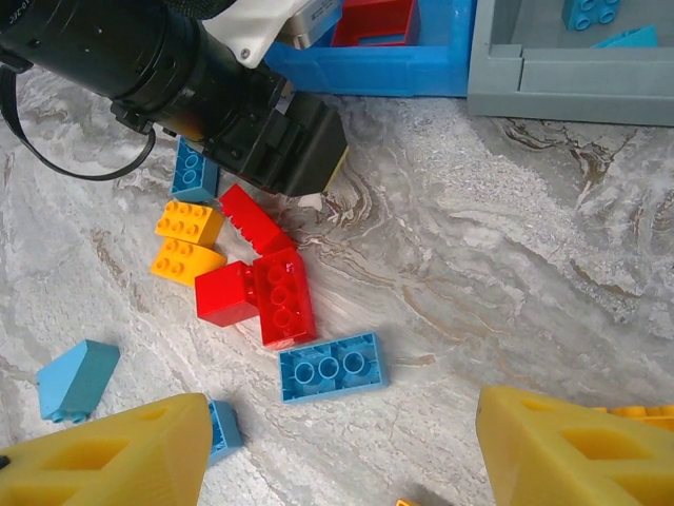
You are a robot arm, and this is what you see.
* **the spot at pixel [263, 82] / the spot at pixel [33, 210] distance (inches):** 14.1
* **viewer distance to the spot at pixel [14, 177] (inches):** 18.6
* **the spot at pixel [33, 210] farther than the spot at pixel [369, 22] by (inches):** 3.2
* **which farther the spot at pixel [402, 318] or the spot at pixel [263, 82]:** spot at pixel [402, 318]
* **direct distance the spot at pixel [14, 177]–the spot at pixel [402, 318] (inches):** 19.1
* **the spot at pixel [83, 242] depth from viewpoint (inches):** 15.5
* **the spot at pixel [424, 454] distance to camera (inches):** 9.2
